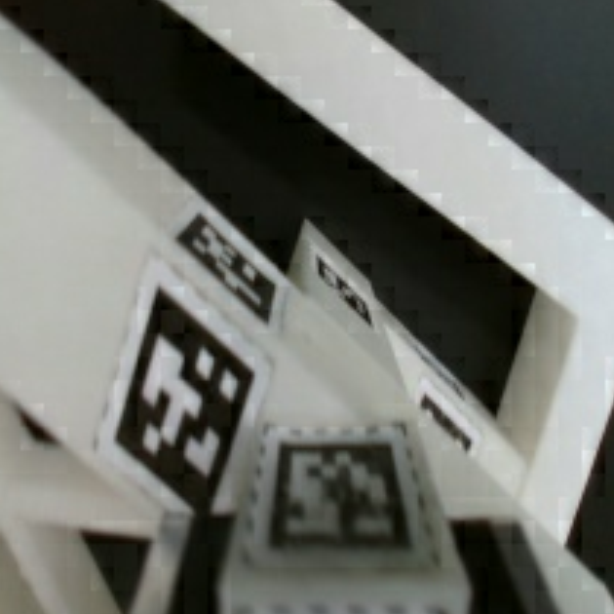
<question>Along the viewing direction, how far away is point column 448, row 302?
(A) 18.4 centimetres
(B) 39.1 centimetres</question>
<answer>A</answer>
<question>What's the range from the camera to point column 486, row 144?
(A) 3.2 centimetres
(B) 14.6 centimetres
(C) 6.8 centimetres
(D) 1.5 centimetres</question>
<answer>B</answer>
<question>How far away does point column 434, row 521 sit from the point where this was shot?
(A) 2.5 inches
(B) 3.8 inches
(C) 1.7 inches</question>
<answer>A</answer>
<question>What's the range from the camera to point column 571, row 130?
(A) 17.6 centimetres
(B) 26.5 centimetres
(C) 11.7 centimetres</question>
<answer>A</answer>
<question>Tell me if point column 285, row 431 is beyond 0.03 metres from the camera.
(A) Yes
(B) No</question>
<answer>A</answer>
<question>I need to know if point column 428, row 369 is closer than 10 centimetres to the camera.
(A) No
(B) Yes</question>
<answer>A</answer>
